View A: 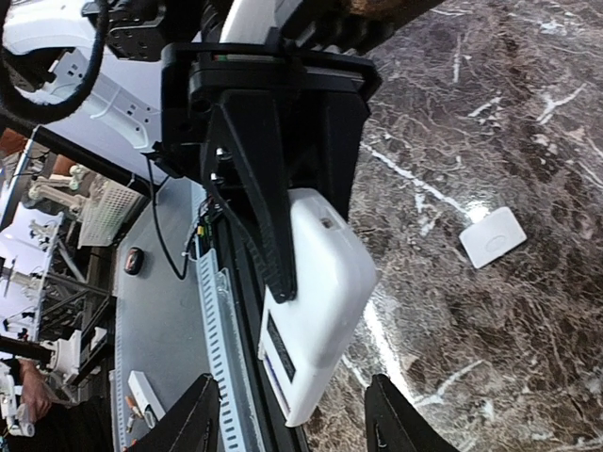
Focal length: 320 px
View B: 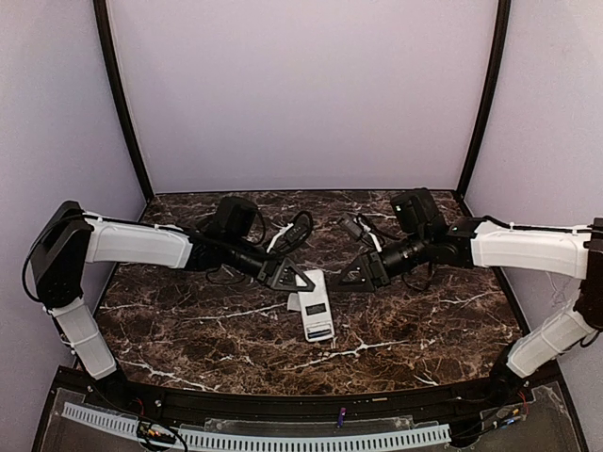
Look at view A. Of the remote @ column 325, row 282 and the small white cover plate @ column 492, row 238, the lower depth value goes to the remote.
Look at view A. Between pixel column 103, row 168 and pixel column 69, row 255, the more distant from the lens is pixel column 69, row 255.
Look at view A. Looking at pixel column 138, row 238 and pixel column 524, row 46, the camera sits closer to pixel column 524, row 46.
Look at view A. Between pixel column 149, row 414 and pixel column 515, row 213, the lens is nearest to pixel column 515, row 213.
